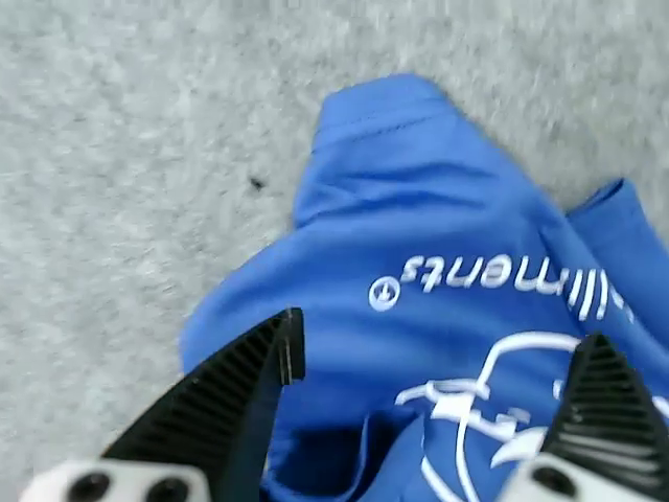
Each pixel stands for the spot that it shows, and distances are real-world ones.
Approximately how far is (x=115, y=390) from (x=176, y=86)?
0.466 feet

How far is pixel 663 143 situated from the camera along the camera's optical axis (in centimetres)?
18.7

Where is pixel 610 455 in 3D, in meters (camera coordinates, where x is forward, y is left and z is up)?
(0.077, -0.047, -0.034)

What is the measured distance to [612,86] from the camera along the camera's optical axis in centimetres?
17.9

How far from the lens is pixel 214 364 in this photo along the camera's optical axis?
10.5 cm

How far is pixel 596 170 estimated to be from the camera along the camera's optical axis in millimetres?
193

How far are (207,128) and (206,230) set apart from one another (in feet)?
0.138

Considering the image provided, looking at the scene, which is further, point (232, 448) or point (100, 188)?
point (100, 188)

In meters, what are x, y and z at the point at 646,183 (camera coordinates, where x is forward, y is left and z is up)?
(0.195, -0.133, 0.026)

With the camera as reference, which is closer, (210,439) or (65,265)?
(210,439)

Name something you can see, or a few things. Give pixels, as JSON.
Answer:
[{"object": "blue shirt", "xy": [440, 230]}]

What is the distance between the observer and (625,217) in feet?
0.619

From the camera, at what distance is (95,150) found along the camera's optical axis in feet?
0.618

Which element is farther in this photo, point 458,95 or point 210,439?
point 458,95

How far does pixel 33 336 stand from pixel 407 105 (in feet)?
0.623

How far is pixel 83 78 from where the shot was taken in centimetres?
17.9

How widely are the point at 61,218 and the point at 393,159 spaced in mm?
139

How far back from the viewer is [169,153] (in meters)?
0.187
